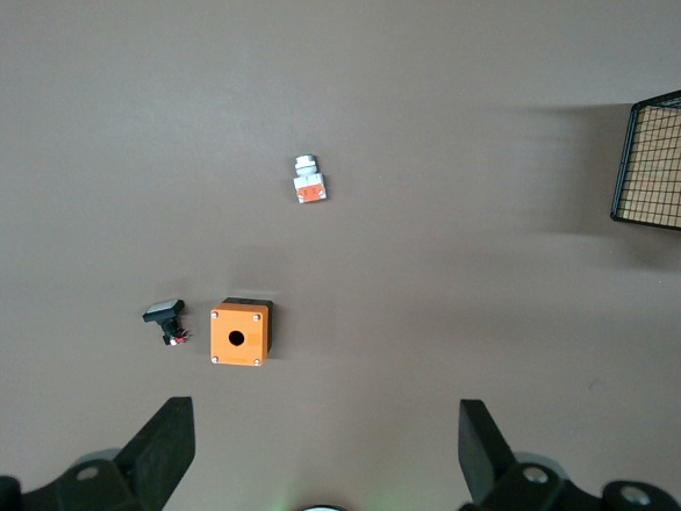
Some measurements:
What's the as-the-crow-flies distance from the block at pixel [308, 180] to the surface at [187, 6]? 28.7 cm
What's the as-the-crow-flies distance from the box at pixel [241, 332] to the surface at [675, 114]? 63.8 cm
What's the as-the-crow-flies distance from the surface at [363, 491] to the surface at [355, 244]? 40.1 cm
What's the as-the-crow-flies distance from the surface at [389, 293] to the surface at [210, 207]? 28.7 cm
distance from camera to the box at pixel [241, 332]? 62.5 cm
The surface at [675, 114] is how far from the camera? 55.7 cm
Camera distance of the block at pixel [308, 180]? 60.9 cm
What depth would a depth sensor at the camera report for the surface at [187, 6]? 60.9 cm
